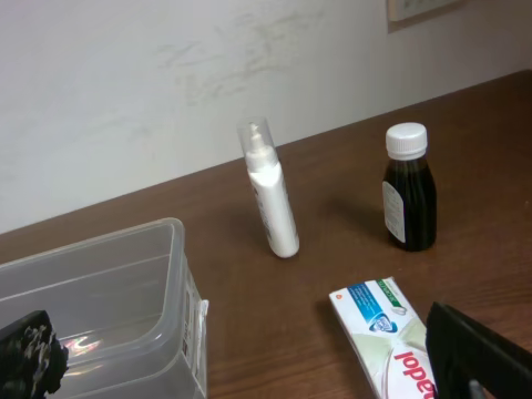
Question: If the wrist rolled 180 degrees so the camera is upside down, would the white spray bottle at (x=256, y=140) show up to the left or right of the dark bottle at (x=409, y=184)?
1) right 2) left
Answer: 1)

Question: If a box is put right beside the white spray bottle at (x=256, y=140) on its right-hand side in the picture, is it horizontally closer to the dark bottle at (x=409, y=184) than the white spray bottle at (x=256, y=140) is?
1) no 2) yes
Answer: 2)

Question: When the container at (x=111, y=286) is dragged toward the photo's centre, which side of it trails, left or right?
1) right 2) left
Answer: 2)

